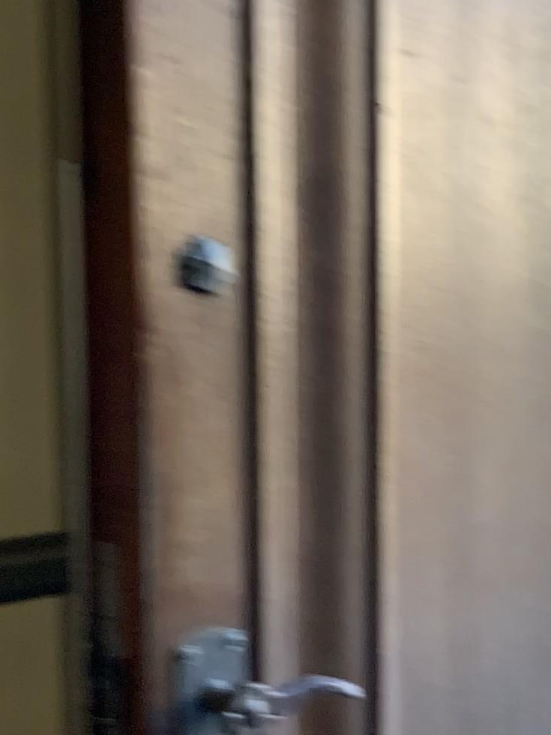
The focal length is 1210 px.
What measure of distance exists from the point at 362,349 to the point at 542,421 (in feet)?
1.25

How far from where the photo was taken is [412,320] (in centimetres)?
148

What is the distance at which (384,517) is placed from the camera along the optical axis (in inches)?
56.7

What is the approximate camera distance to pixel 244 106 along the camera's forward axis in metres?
1.31

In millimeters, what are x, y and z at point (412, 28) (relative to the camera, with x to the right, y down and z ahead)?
(165, -408, 1456)

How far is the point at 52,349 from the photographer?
7.27 feet

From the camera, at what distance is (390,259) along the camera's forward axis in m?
1.42

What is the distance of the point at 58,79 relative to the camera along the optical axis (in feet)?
6.95

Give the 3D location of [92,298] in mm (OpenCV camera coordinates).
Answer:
(-196, -74, 1327)

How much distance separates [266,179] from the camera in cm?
134

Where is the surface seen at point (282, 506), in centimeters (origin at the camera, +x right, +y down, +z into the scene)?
(1, 16, 138)

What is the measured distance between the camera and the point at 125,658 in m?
1.29

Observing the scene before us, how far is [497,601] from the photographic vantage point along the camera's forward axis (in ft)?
5.30
